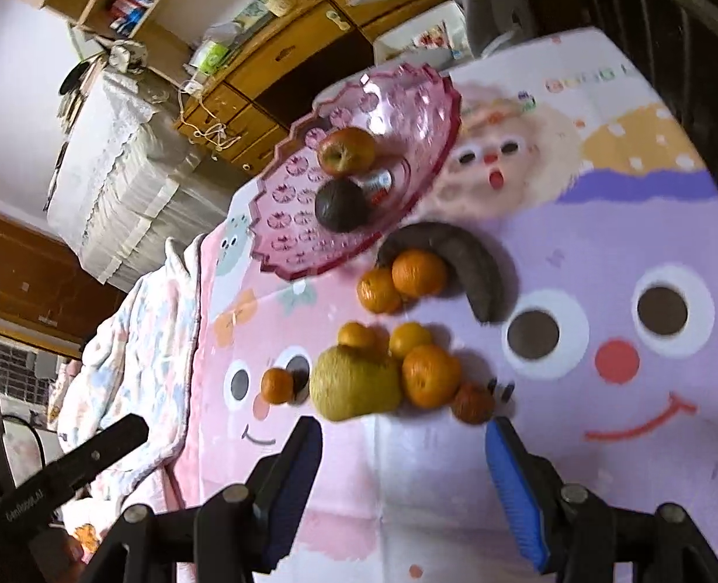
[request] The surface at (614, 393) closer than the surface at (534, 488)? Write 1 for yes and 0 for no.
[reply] 0
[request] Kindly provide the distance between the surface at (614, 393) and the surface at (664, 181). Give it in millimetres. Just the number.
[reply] 182
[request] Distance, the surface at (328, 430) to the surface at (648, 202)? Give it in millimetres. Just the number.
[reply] 354
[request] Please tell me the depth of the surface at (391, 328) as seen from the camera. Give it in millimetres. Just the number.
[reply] 322
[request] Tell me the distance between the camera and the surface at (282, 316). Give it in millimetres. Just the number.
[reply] 428
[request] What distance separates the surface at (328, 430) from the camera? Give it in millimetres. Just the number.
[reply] 328
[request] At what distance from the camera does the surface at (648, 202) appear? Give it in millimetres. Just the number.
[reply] 209
